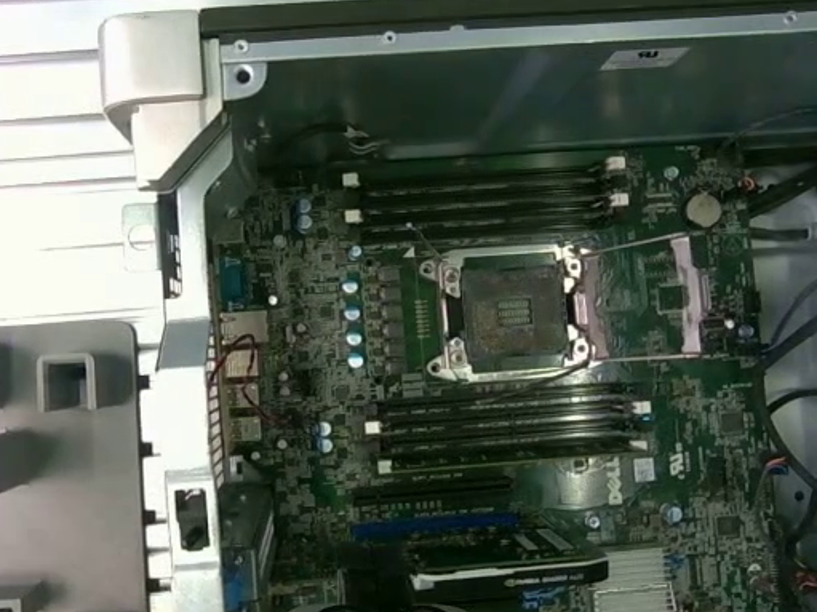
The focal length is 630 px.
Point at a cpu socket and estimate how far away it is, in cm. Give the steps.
Pixel: (512, 301)
Opposite edges: (441, 318), (586, 306)
Span in the image = sqrt((586 - 441)^2 + (318 - 306)^2) = 145 px
True span ≈ 8.2 cm
Depth = focal length * true span / span in the image = 630 * 8.2 / 145 = 35.6 cm
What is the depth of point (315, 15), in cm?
21.0
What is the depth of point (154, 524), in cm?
37.0
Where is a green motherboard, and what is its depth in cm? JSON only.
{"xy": [490, 357], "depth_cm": 35.7}
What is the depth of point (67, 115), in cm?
37.7
